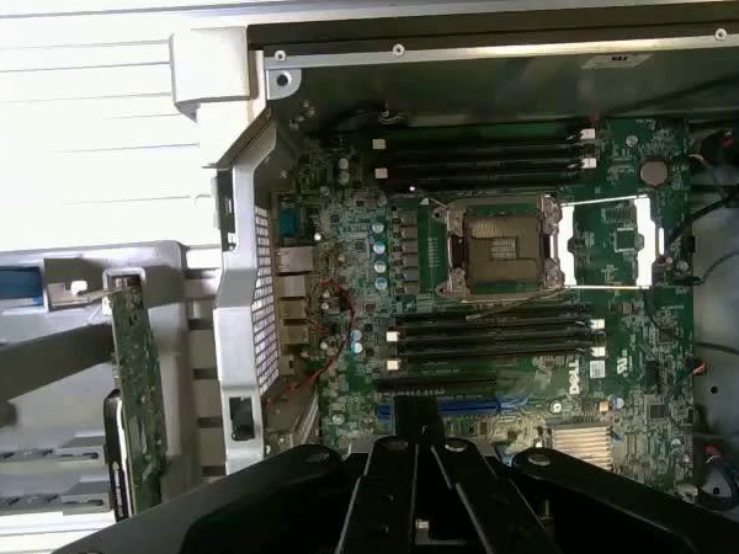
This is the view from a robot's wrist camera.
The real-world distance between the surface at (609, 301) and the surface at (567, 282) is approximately 3.9 cm.
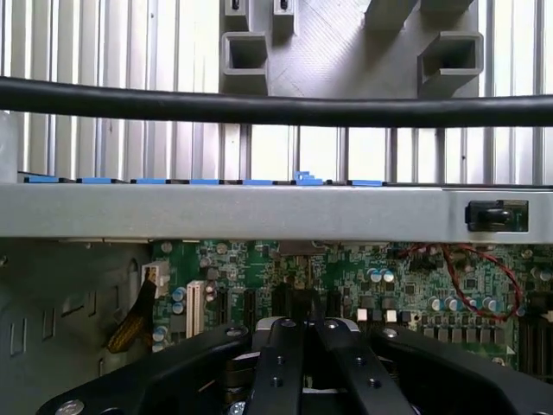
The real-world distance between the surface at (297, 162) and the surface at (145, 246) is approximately 13.6 cm.
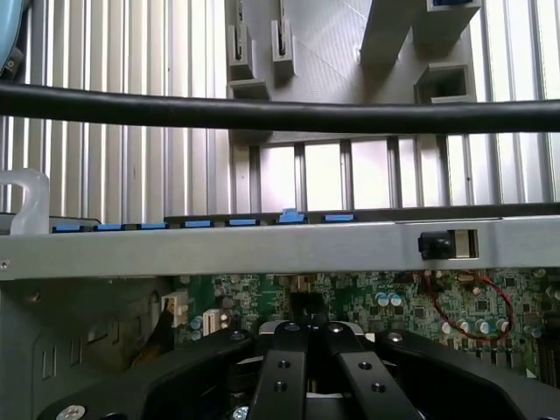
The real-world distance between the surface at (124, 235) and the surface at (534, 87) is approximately 33.0 cm.
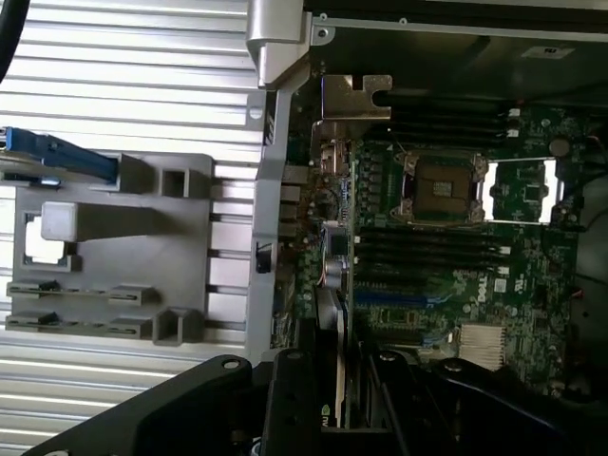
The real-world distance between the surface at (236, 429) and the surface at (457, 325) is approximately 33.5 cm.
